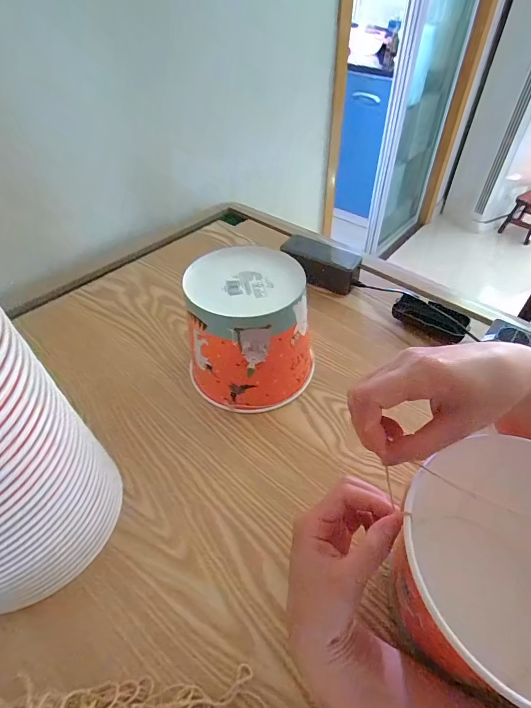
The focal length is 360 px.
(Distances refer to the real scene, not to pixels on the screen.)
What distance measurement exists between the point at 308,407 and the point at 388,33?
2345mm

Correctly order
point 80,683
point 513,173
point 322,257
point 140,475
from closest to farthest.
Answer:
point 80,683 → point 140,475 → point 322,257 → point 513,173

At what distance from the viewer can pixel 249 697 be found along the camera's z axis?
0.255 m

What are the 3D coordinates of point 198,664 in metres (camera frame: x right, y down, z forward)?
(-0.051, 0.243, 0.272)

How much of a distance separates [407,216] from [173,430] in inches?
85.60

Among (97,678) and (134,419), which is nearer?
(97,678)

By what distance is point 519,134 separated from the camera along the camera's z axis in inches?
79.23

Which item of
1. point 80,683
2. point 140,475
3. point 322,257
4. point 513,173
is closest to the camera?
point 80,683

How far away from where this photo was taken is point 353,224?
240.3cm

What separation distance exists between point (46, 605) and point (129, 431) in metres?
0.174

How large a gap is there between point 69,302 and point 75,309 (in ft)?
0.066

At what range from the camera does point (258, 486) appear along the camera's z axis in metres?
0.375

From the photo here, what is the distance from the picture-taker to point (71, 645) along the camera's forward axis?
11.47 inches

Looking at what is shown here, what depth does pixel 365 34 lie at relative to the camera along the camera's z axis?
6.394ft

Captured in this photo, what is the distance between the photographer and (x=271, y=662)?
10.70 inches

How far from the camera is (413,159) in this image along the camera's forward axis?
1837 mm

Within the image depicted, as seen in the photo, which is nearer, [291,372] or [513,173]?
[291,372]

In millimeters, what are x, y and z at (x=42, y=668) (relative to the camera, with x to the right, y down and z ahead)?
(-170, 243, 281)

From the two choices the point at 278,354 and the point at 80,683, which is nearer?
the point at 80,683

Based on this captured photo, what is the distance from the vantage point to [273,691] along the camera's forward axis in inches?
10.17

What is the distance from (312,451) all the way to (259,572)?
13.4cm

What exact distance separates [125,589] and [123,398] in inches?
8.57

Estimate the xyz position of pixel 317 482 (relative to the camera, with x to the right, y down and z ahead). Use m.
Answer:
(0.057, 0.138, 0.374)
